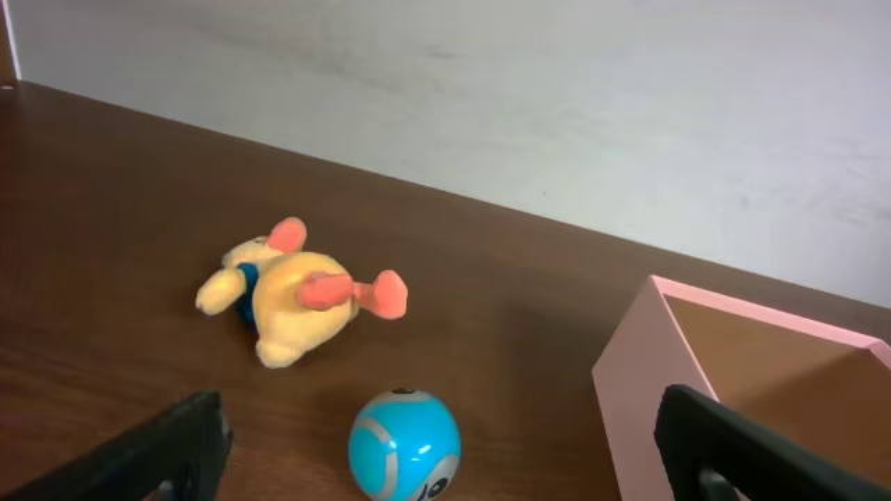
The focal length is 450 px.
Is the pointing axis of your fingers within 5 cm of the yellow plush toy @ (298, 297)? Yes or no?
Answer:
No.
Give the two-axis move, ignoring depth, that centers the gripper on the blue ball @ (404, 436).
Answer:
2.0 cm to the left and 10.2 cm down.
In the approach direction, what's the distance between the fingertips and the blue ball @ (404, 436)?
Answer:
~8.4 cm.
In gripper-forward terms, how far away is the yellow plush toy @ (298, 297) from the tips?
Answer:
~14.7 cm.
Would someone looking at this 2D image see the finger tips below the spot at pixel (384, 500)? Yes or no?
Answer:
No.
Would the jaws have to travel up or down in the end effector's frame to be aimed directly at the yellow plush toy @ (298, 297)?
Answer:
Down.
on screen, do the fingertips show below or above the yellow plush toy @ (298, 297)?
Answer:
Below.
